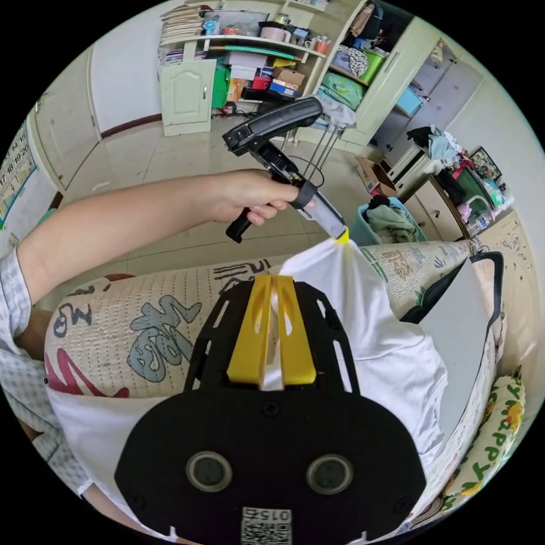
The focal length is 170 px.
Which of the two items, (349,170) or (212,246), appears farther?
(349,170)

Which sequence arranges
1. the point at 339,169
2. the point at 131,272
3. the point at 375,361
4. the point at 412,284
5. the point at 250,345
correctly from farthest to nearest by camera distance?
the point at 339,169
the point at 131,272
the point at 412,284
the point at 375,361
the point at 250,345

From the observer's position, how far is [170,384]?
0.125 m

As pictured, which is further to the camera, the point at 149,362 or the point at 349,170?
the point at 349,170

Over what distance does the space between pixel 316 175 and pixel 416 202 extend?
92.3 cm

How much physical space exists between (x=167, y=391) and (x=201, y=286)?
124 mm

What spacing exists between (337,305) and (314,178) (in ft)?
4.155

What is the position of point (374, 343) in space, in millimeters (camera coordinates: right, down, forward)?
(142, 98, 194)

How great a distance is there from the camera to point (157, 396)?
0.115m

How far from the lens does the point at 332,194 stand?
114.9cm

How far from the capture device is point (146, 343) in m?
0.136

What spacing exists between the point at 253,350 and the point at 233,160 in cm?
133.6

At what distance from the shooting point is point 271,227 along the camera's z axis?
0.887m

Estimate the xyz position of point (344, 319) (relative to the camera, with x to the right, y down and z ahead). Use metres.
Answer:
(0.097, 0.062, 0.206)

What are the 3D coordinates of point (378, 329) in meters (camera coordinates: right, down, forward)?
(0.153, 0.081, 0.203)

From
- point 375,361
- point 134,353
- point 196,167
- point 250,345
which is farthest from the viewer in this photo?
point 196,167

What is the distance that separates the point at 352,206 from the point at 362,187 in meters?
0.419

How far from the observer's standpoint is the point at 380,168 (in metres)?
1.329

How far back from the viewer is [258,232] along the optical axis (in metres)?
0.855

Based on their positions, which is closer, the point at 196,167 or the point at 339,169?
the point at 196,167

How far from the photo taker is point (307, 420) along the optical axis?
38mm

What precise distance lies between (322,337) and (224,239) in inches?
31.22

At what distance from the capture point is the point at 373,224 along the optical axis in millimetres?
701
